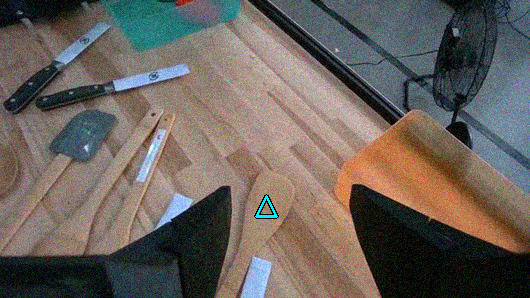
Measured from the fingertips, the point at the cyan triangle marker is 11.0 inches away.
